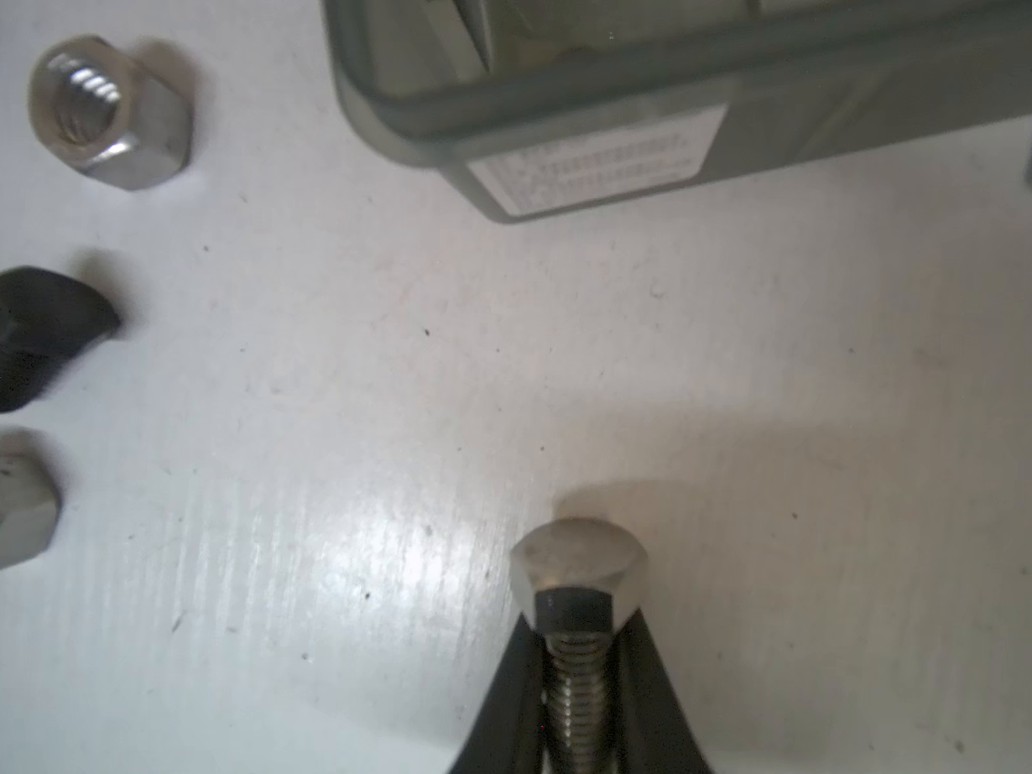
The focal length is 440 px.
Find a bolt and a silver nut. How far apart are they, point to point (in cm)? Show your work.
Bolt: at (554, 593), depth ≈ 7.2 cm
Silver nut: at (111, 120), depth ≈ 9.5 cm
Difference across the image ≈ 13.0 cm
Depth difference = 9.5 - 7.2 = 2.3 cm
Straight-line distance = √(difference across the image² + depth difference²) = √(13.0² + 2.3²) = 13.2 cm
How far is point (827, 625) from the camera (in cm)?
9.5
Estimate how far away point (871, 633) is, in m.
0.09
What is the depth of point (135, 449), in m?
0.10
